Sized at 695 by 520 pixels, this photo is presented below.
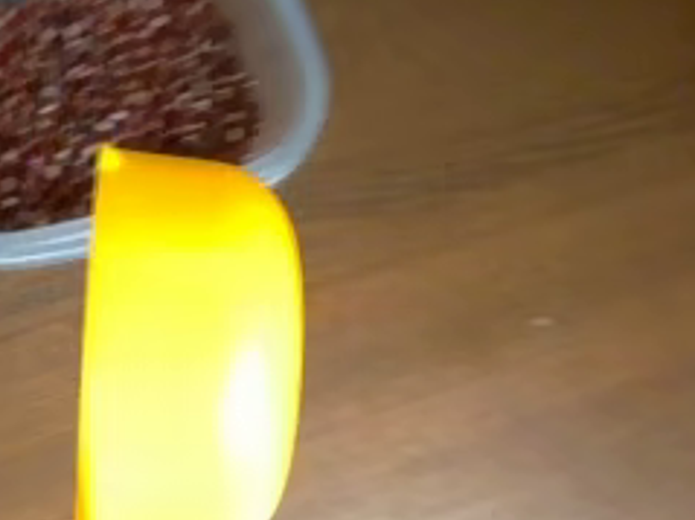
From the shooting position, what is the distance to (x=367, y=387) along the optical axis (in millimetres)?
417

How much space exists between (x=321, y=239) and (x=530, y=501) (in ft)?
0.476

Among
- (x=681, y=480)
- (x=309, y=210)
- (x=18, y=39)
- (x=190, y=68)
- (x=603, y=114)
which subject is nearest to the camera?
(x=18, y=39)

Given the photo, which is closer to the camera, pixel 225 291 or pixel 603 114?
pixel 225 291

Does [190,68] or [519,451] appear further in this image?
[519,451]

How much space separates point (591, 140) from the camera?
0.494m

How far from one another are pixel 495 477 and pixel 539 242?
0.111 metres

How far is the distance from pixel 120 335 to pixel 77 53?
286 millimetres

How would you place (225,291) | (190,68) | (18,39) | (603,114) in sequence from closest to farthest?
1. (225,291)
2. (18,39)
3. (190,68)
4. (603,114)

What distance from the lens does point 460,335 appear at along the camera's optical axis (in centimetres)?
44.0

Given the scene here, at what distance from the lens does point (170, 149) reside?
362mm

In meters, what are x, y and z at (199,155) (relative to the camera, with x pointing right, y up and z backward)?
(-0.058, 0.040, -0.365)

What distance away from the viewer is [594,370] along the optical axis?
18.23 inches

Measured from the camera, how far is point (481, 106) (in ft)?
1.555

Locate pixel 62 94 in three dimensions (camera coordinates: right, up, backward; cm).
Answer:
(-10.7, 6.3, -34.7)

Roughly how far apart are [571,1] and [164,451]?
17.96 inches

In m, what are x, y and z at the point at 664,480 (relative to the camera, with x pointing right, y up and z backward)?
(0.137, -0.100, -0.464)

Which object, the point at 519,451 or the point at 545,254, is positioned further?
the point at 545,254

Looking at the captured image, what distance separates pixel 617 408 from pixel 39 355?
0.859ft

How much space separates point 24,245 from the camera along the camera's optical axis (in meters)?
0.300

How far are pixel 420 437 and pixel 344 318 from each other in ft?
0.198

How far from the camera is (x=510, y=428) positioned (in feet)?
1.441

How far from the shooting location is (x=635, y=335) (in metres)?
0.476
